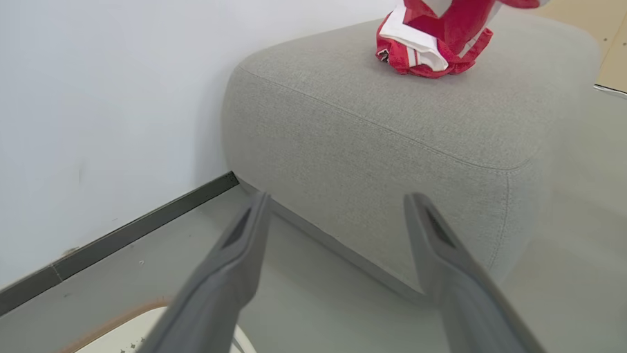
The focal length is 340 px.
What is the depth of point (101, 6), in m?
0.45
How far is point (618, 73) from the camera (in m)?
1.52
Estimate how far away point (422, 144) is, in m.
0.42
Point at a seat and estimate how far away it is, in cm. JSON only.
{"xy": [399, 122], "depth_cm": 43.7}
